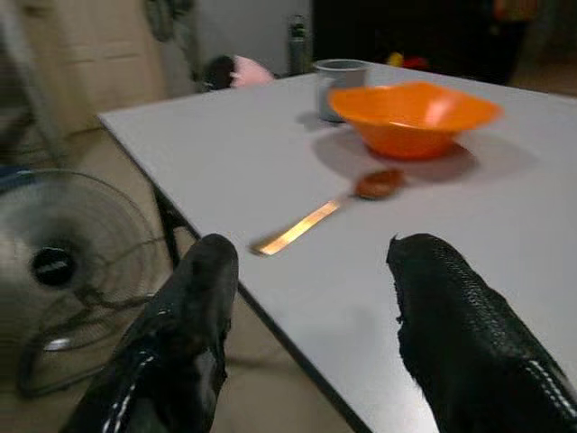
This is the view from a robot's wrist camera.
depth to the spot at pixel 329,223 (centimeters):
33.9
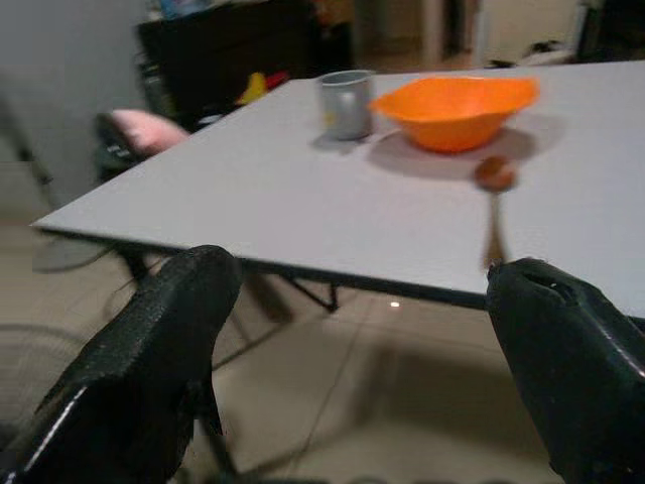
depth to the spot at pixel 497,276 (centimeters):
9.5
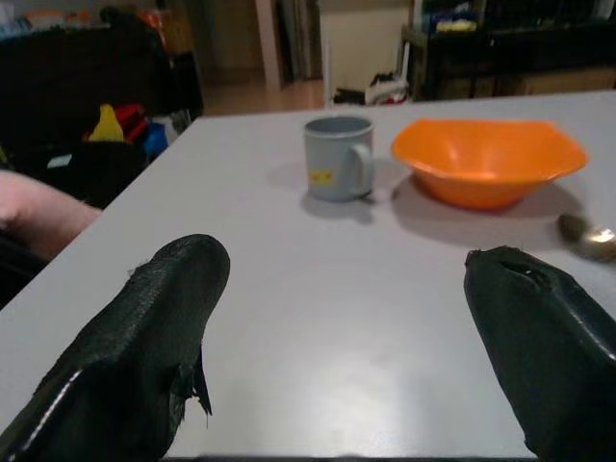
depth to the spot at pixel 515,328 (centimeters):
7.9
